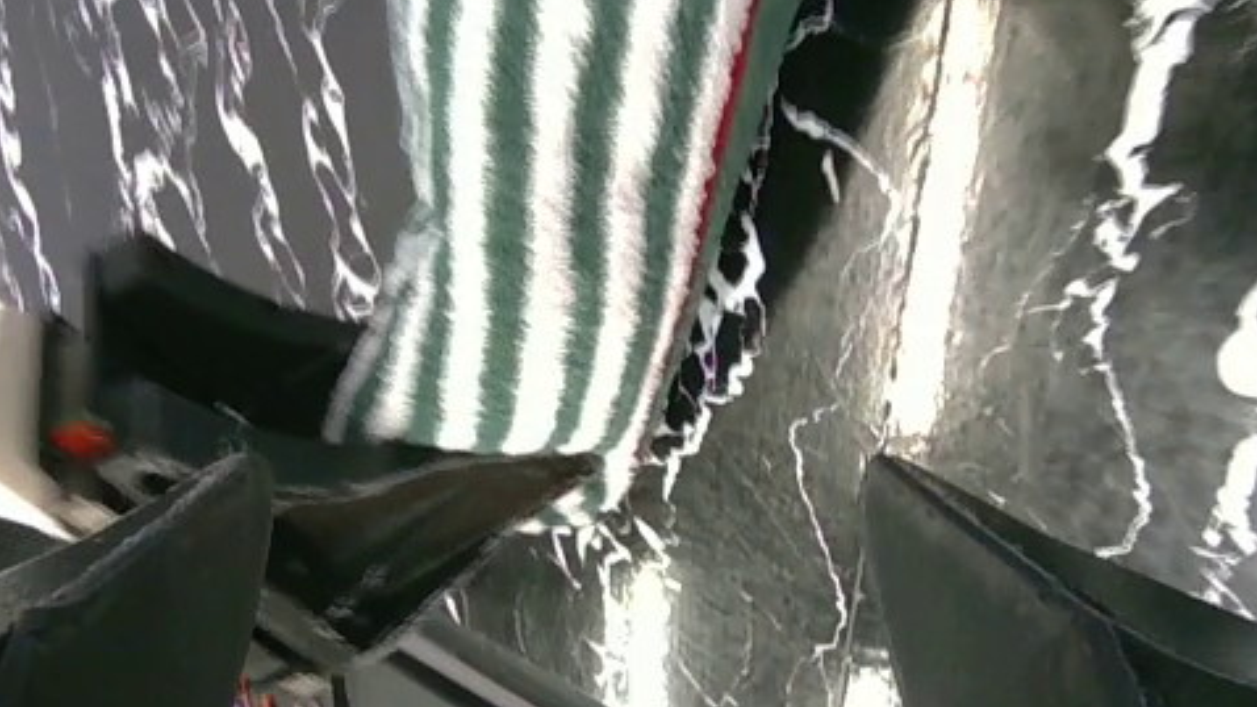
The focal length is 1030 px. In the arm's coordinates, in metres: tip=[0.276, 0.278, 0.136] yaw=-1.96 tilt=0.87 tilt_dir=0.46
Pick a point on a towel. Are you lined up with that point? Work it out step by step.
Towel: at (592, 74)
Going straight down, the gripper lands at: (935, 290)
Gap right in the picture ≈ -0.039 m
Gap up in the picture ≈ 0.052 m
Picture right, in the arm's axes = (cos(yaw), sin(yaw)) = (cos(-1.96), sin(-1.96)) = (-0.379, -0.925)
Picture up, in the arm's axes = (-sin(yaw), cos(yaw)) = (0.925, -0.379)
Move = gap right * picture right + gap up * picture up = -0.039 * (-0.379, -0.925) + 0.052 * (0.925, -0.379) = (0.063, 0.016) m
Goal = tip + move = (0.276, 0.278) + (0.063, 0.016) = (0.339, 0.294) m
Length of the move = sqrt(0.063^2 + 0.016^2) = 0.065 m
Lined up (within 0.02 m)? 0.065 >= 0.02, so no
